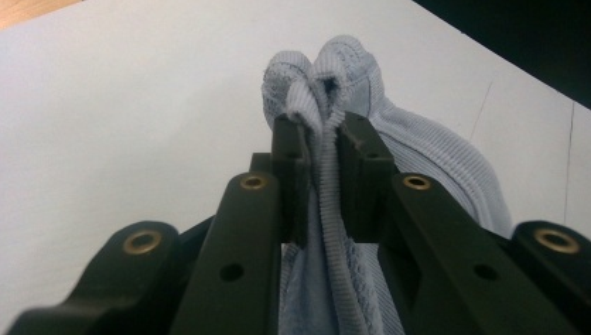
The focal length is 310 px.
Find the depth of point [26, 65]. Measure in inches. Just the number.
7.2
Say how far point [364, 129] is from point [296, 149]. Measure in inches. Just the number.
1.0
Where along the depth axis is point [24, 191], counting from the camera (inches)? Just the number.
5.9
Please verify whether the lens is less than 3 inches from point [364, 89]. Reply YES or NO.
NO.
